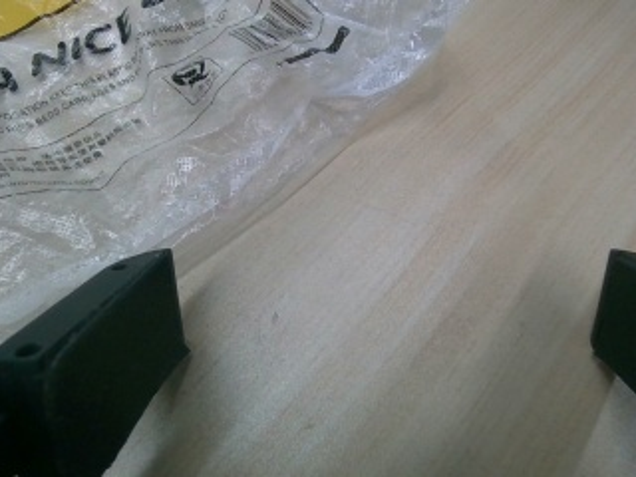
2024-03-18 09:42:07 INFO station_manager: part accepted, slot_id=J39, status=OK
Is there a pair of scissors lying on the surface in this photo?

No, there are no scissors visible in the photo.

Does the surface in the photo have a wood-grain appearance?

Yes, it does.

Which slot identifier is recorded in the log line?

The recorded slot identifier is J39.

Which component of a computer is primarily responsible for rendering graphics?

The graphics processing unit (GPU).

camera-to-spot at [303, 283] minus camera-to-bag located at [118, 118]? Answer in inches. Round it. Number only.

-1

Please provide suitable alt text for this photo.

A clear printed plastic bag lies on a pale wood-grain surface between two dark gripper fingers.

